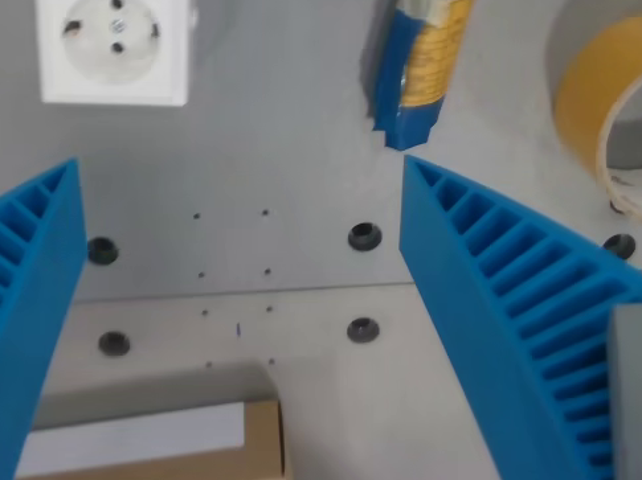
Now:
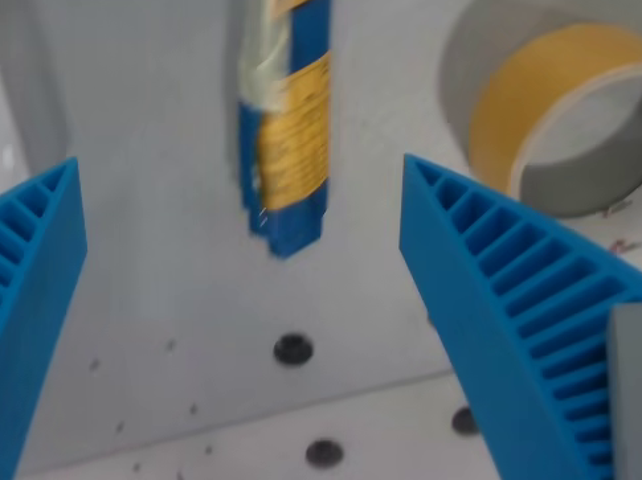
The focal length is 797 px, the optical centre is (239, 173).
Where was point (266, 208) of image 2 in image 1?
[402, 104]
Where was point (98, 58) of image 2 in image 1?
out of view
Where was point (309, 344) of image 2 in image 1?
[377, 235]
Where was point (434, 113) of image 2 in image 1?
[538, 59]
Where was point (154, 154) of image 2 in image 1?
[303, 45]
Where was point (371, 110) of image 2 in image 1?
[489, 46]
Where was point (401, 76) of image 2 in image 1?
[521, 23]
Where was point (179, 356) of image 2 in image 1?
[269, 223]
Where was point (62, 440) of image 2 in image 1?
[150, 277]
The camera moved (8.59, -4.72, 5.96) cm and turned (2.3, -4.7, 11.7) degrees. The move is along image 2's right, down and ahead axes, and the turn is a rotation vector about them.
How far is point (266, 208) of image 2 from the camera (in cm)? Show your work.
Same point in image 1: (402, 104)
Lens distortion: small
Corrected for the turn = (402, 104) rotated by (-2.3, 4.7, -11.7) degrees = (456, 96)
Shift in x = 456 - 266 = 190 px
Pixels from centre = 456 - 239 = 217 px
Depth = (focal length * move right - pixels from centre * move ahead) / shift = (797 * 8.59 - 217 * 5.96) / 190 = (6846.23 - 1293.32) / 190 = 5552.91 / 190 = 29.2 cm
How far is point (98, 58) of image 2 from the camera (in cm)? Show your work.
Same point in image 1: out of view, so can't triangulate
Depth ≈ 31.1 cm
